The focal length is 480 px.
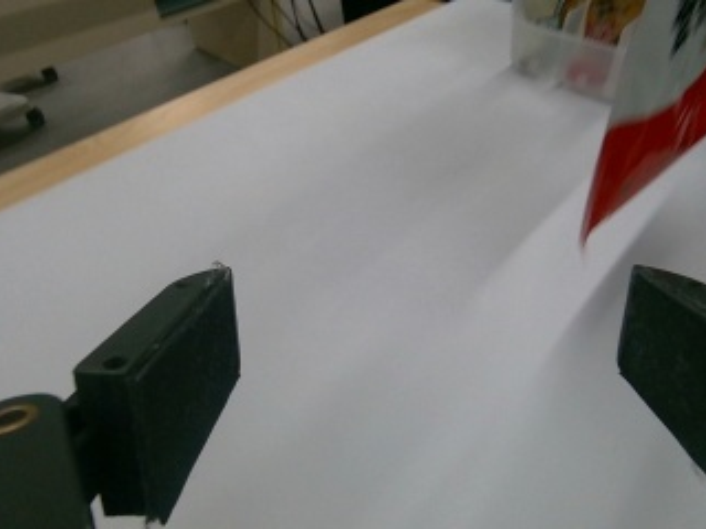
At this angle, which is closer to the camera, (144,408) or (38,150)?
(144,408)

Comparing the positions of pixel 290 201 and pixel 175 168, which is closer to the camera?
pixel 290 201

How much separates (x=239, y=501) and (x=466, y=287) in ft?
0.540

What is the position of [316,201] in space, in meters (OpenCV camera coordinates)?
(-0.026, -0.045, 0.348)

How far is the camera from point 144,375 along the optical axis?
6.6cm

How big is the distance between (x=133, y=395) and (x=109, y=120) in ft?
6.038

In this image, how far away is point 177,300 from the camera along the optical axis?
84mm

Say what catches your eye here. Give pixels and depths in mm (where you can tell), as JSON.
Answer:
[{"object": "clear container", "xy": [559, 56]}, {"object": "red packet", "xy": [671, 109], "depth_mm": 184}]

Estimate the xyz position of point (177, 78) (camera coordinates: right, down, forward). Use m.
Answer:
(-0.658, -0.703, 1.834)

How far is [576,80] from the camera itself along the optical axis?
1.391ft

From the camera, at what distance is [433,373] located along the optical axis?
246 millimetres

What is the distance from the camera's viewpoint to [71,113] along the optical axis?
1.693m

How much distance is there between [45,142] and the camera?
1.578 m

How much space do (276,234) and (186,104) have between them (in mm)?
254

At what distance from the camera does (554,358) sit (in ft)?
0.809

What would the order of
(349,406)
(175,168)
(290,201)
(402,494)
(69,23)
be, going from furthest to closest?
(69,23), (175,168), (290,201), (349,406), (402,494)

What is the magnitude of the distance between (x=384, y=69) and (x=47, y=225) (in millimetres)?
331

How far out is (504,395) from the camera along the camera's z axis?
0.769 feet
